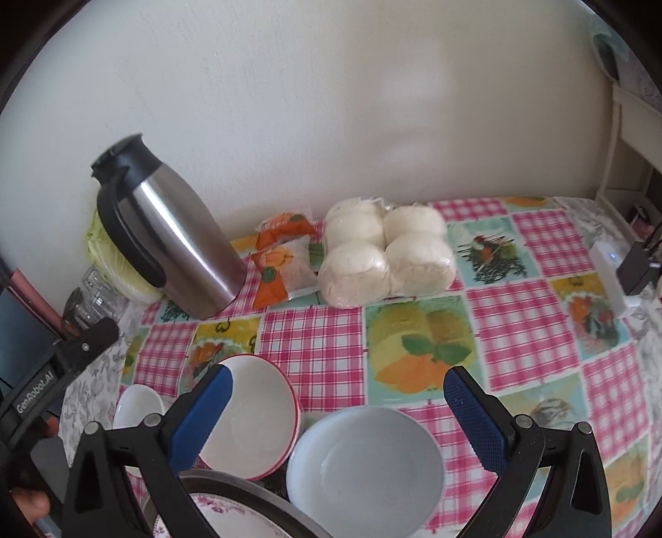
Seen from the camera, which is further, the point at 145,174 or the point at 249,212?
the point at 249,212

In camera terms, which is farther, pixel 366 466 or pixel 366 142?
pixel 366 142

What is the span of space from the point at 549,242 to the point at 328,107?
0.385m

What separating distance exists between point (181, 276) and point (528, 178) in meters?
0.610

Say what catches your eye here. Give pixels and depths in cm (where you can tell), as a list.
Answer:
- checked tabletop (517, 314): 23.3 cm
- pale bowl (364, 464): 17.1 cm
- flowered plate (223, 522)

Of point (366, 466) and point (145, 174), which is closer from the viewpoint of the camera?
point (366, 466)

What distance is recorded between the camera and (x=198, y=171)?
367mm

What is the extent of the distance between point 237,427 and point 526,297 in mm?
353

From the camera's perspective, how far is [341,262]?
247 mm

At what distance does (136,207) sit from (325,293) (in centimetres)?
24.1

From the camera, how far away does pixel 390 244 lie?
25.4 cm

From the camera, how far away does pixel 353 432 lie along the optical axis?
0.176 meters

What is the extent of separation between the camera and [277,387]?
0.676 feet

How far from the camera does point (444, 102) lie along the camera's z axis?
0.911ft

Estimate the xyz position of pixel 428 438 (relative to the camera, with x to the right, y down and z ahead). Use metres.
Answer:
(0.066, 0.105, 0.150)

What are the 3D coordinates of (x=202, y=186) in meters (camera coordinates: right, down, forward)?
(-0.245, -0.192, 0.392)

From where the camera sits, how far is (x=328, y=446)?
0.173m

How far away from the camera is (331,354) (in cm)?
26.6
